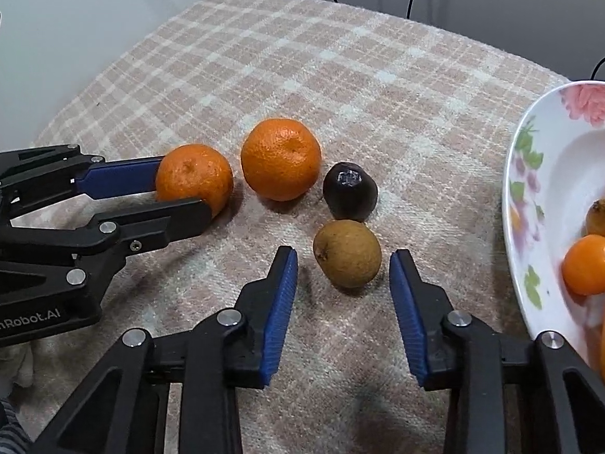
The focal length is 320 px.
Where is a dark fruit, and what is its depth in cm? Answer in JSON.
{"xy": [350, 191], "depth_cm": 12.6}
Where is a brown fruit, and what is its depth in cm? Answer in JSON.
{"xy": [347, 250], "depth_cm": 11.0}
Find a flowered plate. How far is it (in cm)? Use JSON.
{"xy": [561, 163], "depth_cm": 11.9}
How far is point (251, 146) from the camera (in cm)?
13.3
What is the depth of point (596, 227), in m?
0.10
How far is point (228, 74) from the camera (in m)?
0.21
